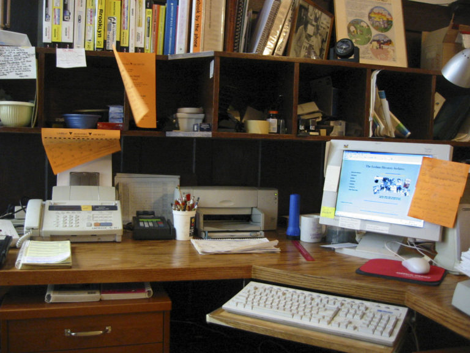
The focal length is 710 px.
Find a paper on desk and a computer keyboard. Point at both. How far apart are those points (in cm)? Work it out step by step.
Paper on desk: pixel (234, 246), depth ≈ 235.1 cm
Computer keyboard: pixel (319, 312), depth ≈ 192.4 cm
Difference across the image ≈ 26.9 cm
Depth difference = 235.1 - 192.4 = 42.7 cm
Total distance = sqrt(difference across the image^2 + depth difference^2) = sqrt(26.9^2 + 42.7^2) = 50.5 cm
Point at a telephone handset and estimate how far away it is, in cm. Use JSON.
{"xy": [32, 220], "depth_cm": 232.5}
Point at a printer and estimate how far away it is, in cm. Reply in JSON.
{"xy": [233, 209], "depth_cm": 262.5}
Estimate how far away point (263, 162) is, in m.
2.880
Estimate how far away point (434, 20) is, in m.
3.034
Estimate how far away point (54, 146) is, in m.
2.518
